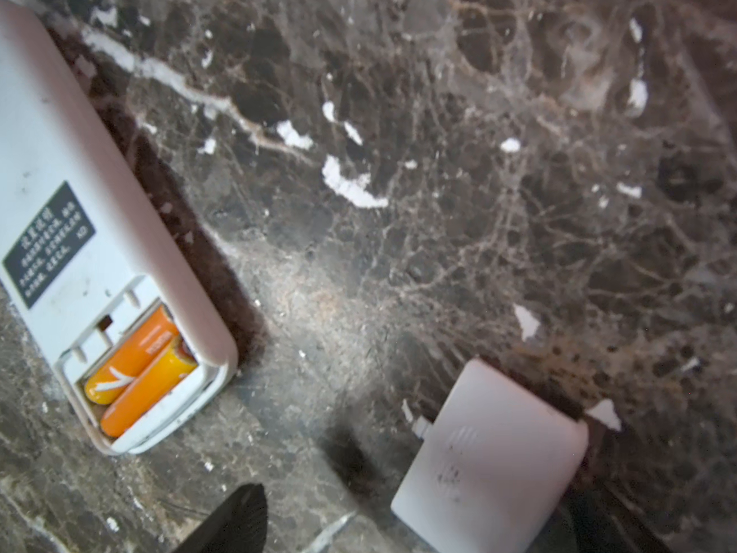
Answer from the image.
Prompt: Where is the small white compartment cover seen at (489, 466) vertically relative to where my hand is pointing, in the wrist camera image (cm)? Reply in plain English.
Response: From the hand camera's perspective, the small white compartment cover seen at (489, 466) is offset from the gripper centerline by 0.6 cm up.

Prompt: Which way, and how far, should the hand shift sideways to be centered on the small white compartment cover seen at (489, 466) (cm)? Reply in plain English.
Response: The off-center distance of the small white compartment cover seen at (489, 466) from the gripper centerline is 2.0 cm right.

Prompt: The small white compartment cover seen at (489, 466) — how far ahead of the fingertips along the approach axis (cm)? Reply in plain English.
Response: For the fingertips to be even with the small white compartment cover seen at (489, 466), the arm must advance 0.6 cm.

